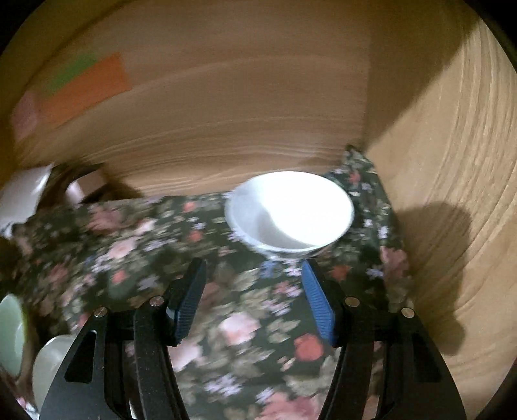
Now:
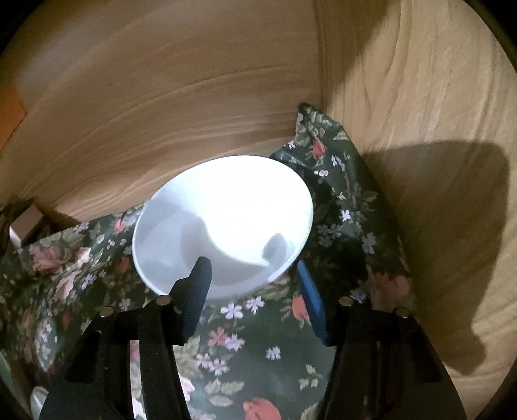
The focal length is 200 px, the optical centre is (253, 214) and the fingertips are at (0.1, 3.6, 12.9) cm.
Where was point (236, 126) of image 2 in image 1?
[300, 151]
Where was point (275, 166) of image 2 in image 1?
[328, 184]
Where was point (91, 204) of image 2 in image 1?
[164, 184]
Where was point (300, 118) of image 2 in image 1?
[345, 154]
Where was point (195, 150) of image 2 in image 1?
[269, 161]
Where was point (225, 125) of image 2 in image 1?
[293, 148]
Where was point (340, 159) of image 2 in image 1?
[369, 185]
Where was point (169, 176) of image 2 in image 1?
[247, 175]
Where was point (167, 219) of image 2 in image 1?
[247, 207]
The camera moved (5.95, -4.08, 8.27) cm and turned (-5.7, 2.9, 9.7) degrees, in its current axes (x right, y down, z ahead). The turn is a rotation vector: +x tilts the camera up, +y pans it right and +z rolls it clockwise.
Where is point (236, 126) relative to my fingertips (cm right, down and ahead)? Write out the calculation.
In image 1: (300, 151)
Lens distortion: too large to triangulate
Depth ≈ 19.6 cm
Right of the camera ≈ -1.8 cm
Down from the camera ≈ -9.3 cm
From the fingertips = (right, down, depth) − fingertips = (-1.8, -9.3, 19.6) − (0.1, 3.6, 12.9) = (-1.9, -12.9, 6.7) cm
Between the fingers? no
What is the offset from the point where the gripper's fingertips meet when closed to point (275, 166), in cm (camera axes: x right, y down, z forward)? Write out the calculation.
In image 1: (328, 184)
Lens distortion: too large to triangulate
Depth ≈ 18.0 cm
Right of the camera = (x − centre x) × depth / focal length = (275 − 253) × 18.0 / 200 = 2.0 cm
Down from the camera = (y − centre y) × depth / focal length = (166 − 214) × 18.0 / 200 = -4.3 cm
From the fingertips = (right, down, depth) − fingertips = (2.0, -4.3, 18.0) − (0.1, 3.6, 12.9) = (1.9, -7.9, 5.1) cm
Between the fingers? no
